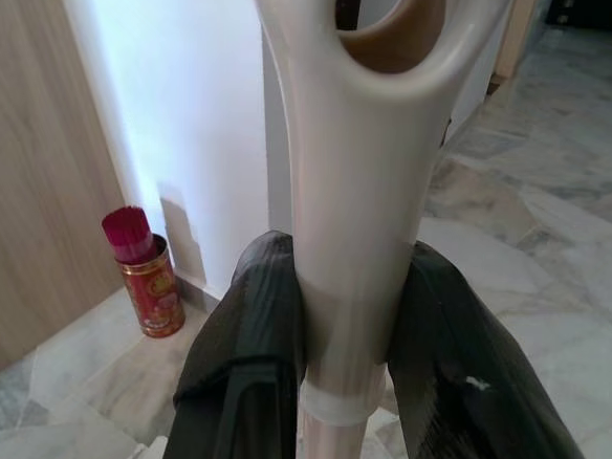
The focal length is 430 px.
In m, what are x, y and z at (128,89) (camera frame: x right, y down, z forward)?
(-0.335, -0.264, 0.802)

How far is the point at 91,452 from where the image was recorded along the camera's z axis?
0.828 metres

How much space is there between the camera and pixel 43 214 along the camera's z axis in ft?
2.933

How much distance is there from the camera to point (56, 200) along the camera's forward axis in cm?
90.7

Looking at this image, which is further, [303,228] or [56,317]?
[56,317]

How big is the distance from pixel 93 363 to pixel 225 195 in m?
0.512

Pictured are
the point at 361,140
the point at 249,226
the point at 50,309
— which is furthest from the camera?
the point at 50,309

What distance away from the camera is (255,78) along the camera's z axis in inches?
23.97

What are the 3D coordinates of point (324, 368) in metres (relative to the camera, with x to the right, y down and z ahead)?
(0.004, 0.029, 0.089)

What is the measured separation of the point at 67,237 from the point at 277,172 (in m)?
0.547

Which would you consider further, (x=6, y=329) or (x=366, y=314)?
(x=6, y=329)

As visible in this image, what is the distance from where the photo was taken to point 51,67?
0.813 meters

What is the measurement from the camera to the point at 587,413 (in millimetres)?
881

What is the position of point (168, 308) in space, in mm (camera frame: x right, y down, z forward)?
(-314, 179, 976)

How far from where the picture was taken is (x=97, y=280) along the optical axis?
107.0 cm

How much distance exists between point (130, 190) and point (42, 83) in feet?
0.917

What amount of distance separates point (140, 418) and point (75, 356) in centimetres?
23.0

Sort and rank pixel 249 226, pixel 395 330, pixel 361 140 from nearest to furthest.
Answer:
pixel 361 140, pixel 395 330, pixel 249 226

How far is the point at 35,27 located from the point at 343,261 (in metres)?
0.938

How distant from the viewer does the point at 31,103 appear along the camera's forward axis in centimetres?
80.8

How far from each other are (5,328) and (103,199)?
13.30 inches

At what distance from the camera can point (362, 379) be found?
91mm

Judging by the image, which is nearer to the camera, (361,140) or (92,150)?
(361,140)
